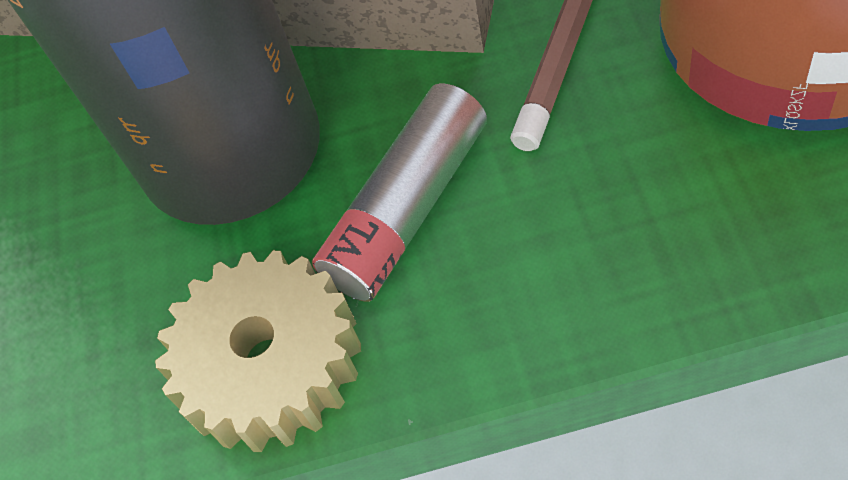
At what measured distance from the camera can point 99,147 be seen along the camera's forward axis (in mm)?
343

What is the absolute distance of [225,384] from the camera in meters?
0.270

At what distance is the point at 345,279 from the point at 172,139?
0.062 metres

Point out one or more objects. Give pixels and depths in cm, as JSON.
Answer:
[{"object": "gear", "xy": [272, 377], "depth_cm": 26.9}]

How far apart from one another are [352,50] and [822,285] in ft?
0.570

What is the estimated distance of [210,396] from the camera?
269mm

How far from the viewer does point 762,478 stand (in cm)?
85.8

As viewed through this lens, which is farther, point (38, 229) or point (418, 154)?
point (38, 229)

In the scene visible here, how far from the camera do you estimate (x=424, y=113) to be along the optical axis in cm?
30.2

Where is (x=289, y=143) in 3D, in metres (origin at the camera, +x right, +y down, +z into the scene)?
(-0.041, -0.029, 0.300)

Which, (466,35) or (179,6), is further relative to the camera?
(466,35)

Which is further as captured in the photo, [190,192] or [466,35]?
[466,35]

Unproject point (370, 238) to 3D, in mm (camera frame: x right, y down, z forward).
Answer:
(-15, 0, 282)

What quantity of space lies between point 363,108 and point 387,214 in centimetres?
6.1

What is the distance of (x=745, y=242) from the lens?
0.935 feet

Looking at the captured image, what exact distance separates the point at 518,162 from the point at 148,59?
120mm

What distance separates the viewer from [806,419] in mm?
879

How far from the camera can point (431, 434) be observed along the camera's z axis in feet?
0.890
